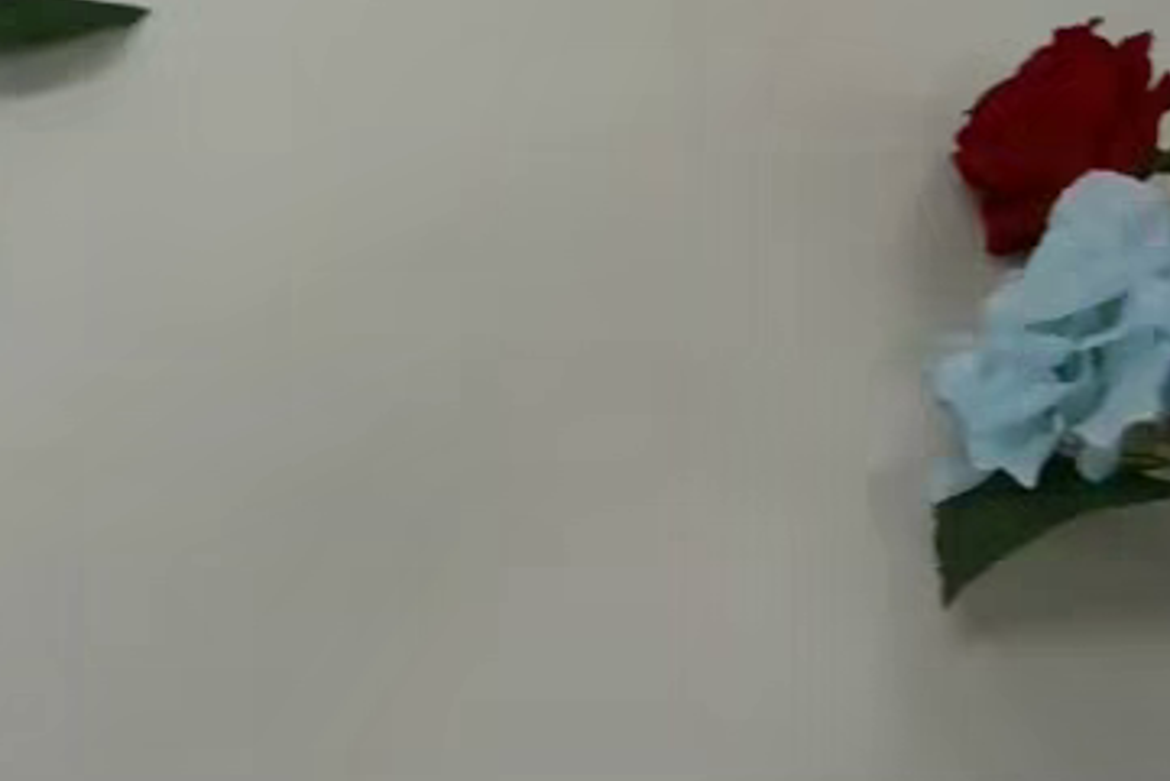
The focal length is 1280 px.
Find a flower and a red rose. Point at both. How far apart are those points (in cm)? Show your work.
Flower: pixel (1116, 312), depth ~ 39.2 cm
Red rose: pixel (1074, 105), depth ~ 46.8 cm
Offset across the image ~ 8.1 cm
Depth offset = 46.8 - 39.2 = 7.6 cm
Total distance = sqrt(offset across the image**2 + depth offset**2) = sqrt(8.1**2 + 7.6**2) = 11.1 cm
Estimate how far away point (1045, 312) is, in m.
0.408
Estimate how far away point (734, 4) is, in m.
0.536
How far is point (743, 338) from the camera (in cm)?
44.7
